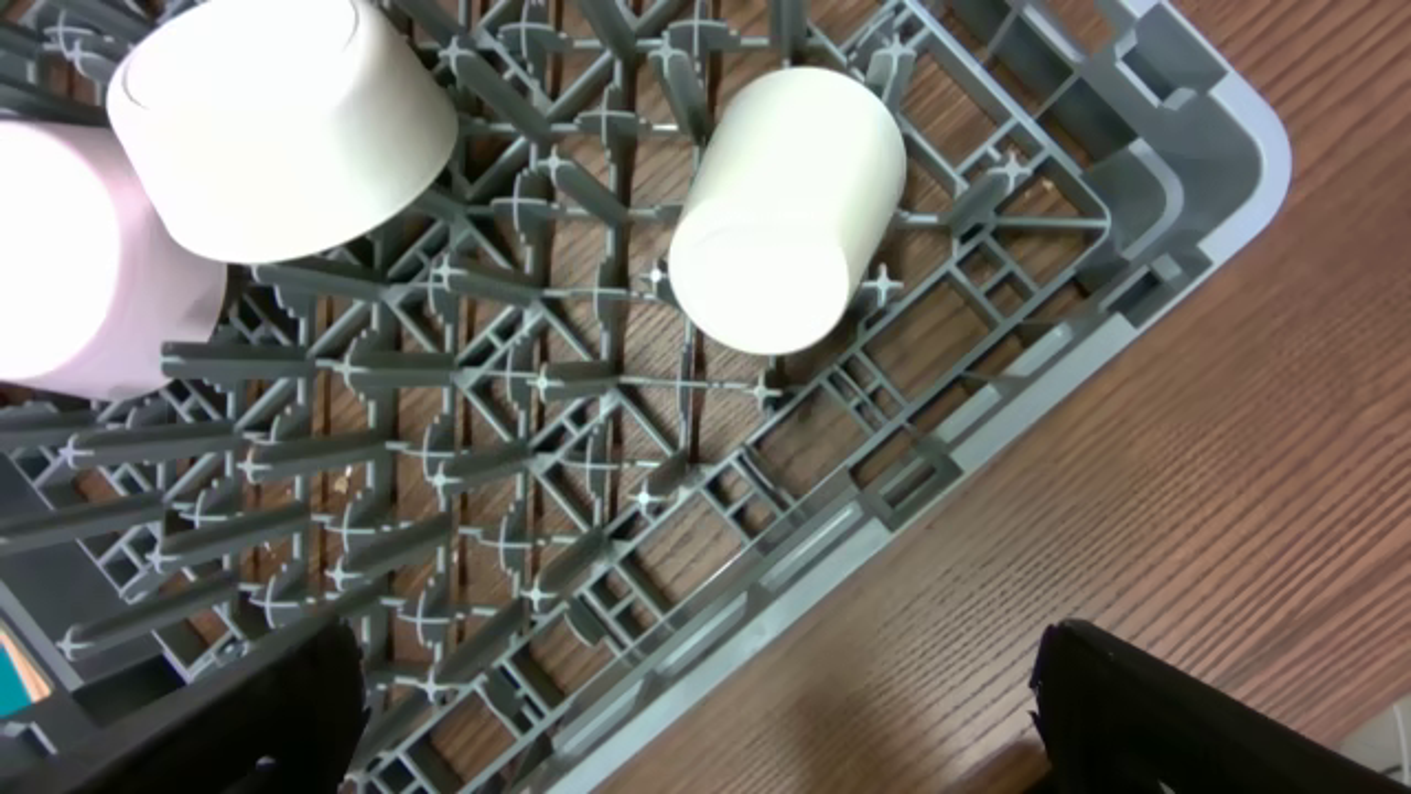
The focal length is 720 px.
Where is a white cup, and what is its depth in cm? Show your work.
Pixel: (281, 111)
Endpoints: (147, 191), (409, 50)
Apparent size = √((409 − 147)² + (191 − 50)²) = 298 px
Actual size ≈ 10.6 cm
Depth = focal length × actual size / apparent size = 720 × 10.6 / 298 = 25.6 cm
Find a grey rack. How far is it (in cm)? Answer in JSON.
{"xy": [576, 550], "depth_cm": 29.3}
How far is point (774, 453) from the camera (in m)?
0.326
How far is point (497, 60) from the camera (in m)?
0.327
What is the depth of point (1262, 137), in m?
0.206
